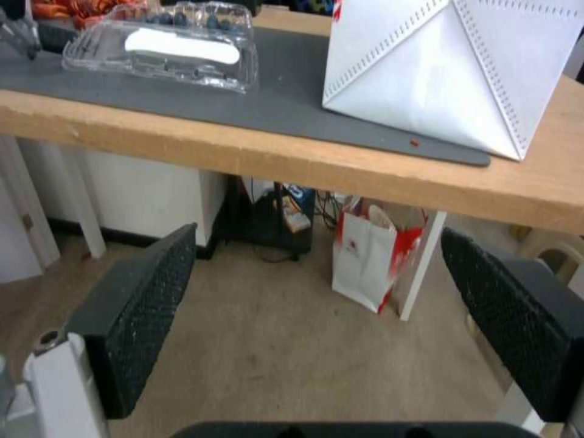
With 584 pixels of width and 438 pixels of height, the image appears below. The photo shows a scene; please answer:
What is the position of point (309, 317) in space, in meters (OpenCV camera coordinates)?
(0.066, 0.276, 1.165)

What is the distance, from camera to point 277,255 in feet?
4.406

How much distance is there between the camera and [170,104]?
29.3 centimetres

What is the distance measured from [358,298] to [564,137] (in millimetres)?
917

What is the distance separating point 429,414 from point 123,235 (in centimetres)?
129.4

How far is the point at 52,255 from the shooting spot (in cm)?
118.6

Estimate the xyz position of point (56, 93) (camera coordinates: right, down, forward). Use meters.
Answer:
(-0.233, -0.097, 0.285)

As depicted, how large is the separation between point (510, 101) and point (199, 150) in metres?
0.282

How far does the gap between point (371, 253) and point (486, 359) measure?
54.3 cm

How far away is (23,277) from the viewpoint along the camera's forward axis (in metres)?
1.131

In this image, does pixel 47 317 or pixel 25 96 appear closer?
pixel 25 96

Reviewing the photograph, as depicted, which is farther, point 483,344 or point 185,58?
point 483,344

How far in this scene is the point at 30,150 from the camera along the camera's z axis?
3.621 ft

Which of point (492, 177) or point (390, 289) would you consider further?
point (390, 289)

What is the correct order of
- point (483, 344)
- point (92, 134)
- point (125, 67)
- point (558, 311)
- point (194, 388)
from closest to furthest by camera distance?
point (558, 311) < point (92, 134) < point (125, 67) < point (194, 388) < point (483, 344)

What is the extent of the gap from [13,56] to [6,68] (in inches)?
1.54

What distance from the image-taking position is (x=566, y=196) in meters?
0.255

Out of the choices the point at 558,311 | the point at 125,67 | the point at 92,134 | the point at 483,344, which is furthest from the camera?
the point at 483,344

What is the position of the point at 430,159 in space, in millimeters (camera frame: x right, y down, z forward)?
(128, -45, 273)

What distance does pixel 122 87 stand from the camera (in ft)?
1.016

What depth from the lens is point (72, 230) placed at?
128.1 cm

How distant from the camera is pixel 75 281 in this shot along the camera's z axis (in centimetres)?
115.5

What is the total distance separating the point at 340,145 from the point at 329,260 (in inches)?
43.59
